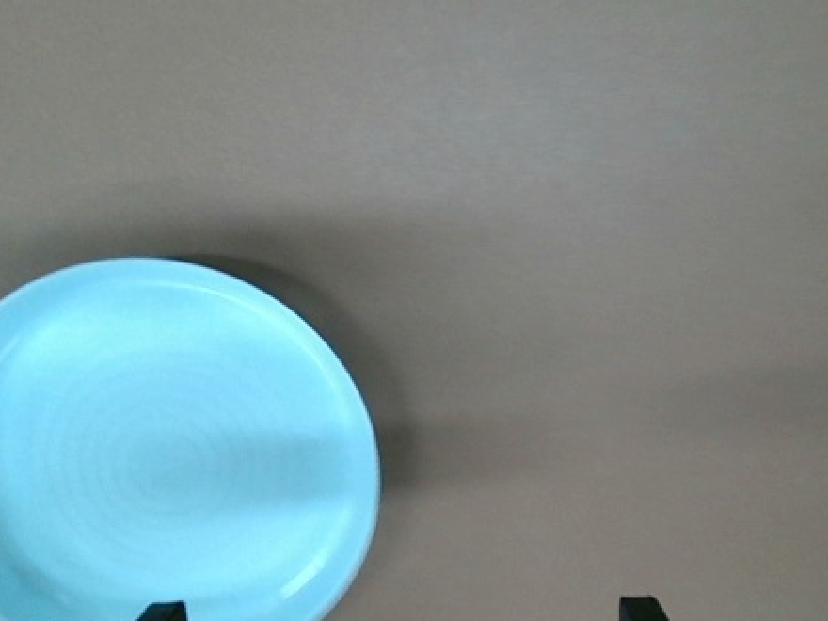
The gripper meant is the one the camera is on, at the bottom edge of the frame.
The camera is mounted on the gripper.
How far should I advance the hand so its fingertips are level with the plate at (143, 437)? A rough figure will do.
About 15 cm
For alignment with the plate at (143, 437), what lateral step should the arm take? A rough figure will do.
Left 12 cm
